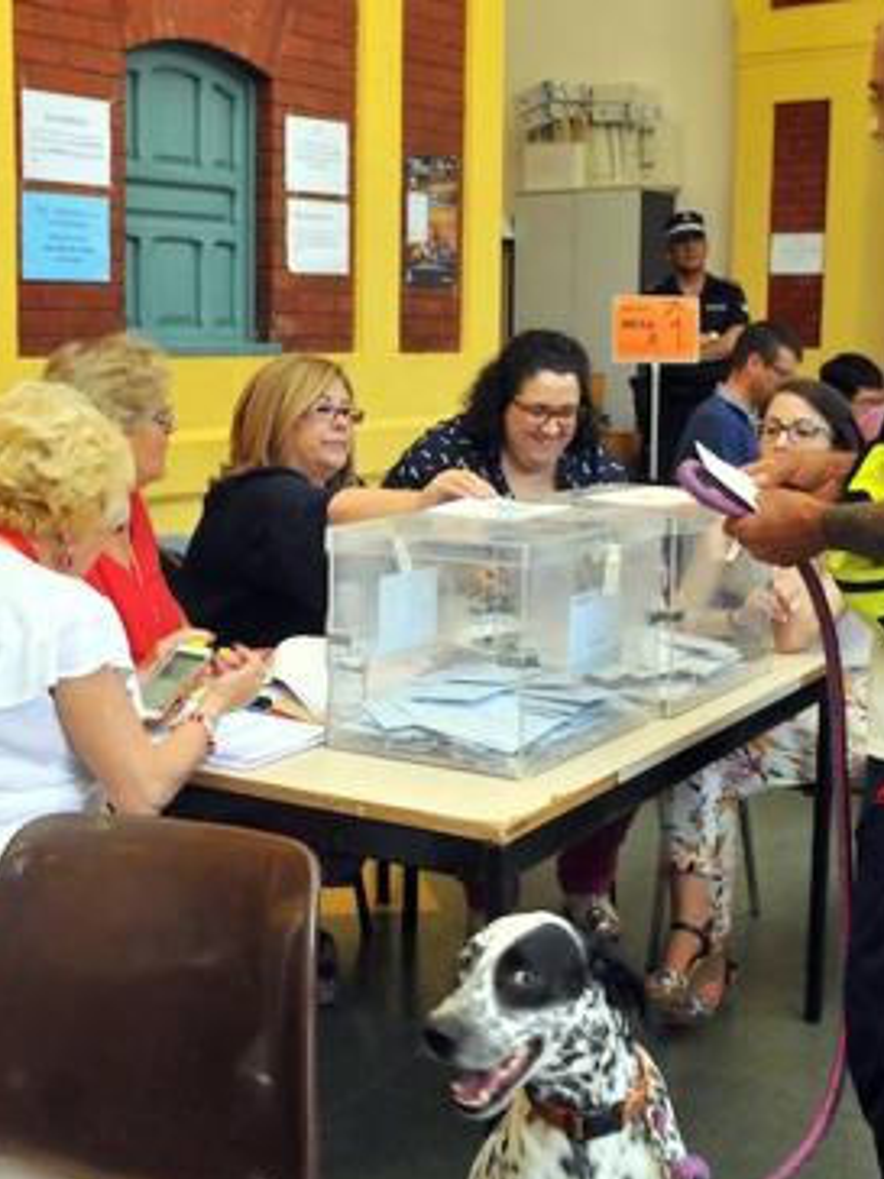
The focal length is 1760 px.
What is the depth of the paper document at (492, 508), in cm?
313.7
